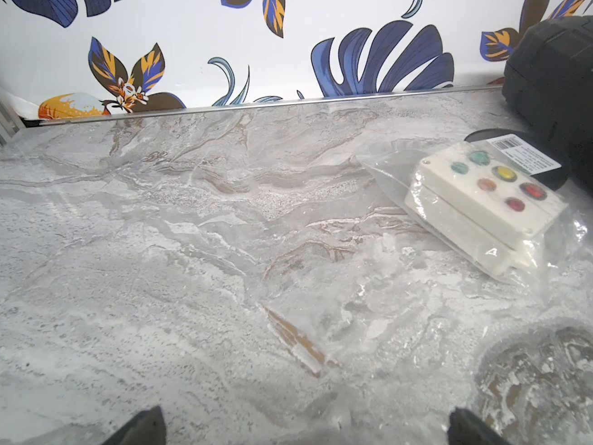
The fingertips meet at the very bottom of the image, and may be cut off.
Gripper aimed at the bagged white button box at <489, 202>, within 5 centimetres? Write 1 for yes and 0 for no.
0
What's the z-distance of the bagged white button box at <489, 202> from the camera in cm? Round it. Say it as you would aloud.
nineteen centimetres
